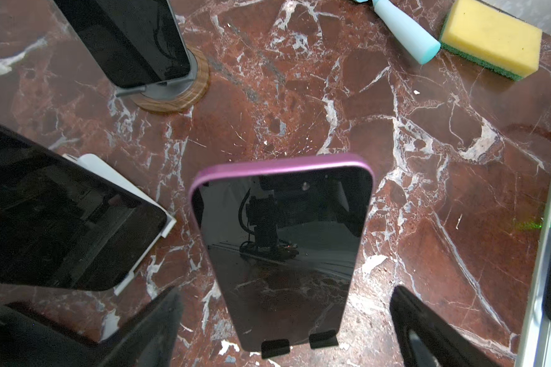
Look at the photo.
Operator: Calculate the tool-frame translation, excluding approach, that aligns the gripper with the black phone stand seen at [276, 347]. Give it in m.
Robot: You'd move 0.007 m left and 0.084 m down.
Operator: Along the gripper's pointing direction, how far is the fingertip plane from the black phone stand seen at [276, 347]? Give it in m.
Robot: 0.024 m along the approach axis.
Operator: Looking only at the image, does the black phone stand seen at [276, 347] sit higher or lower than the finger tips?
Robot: In the image, the black phone stand seen at [276, 347] appears lower than the finger tips.
